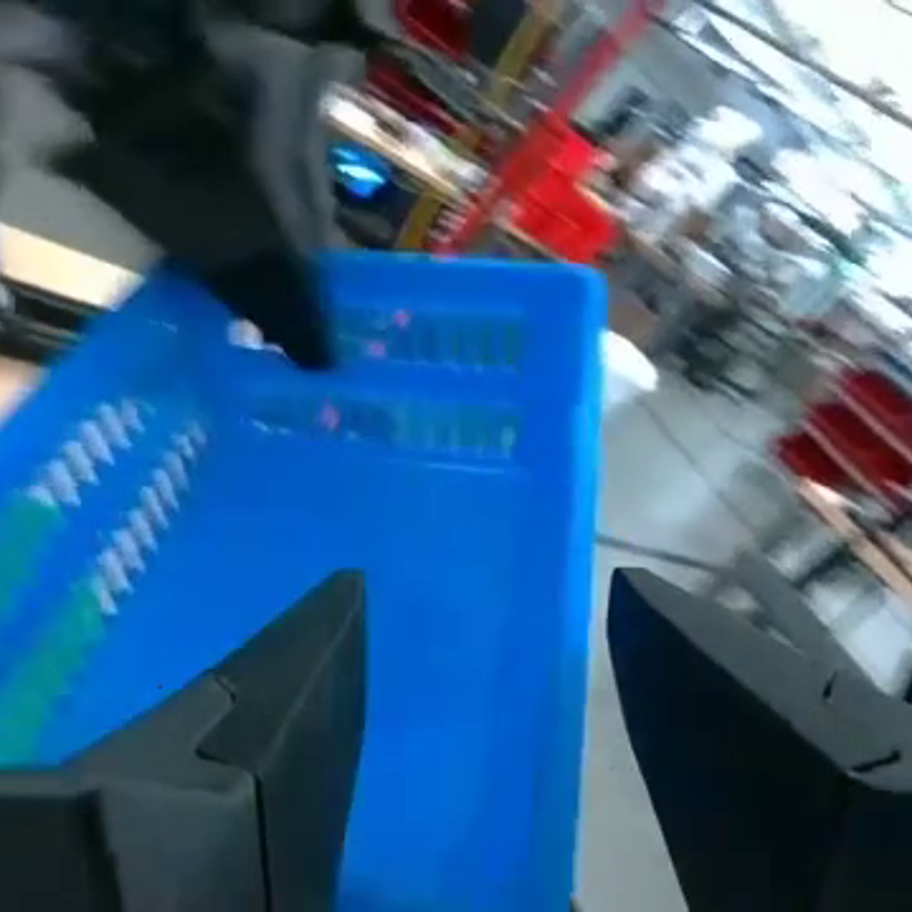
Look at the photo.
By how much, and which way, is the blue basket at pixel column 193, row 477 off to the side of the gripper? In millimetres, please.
About 69 millimetres left.

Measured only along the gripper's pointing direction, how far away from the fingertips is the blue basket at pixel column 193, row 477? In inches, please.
That'd be 4.3 inches.

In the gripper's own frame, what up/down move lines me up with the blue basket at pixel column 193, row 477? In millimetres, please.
The gripper should go 26 millimetres down.

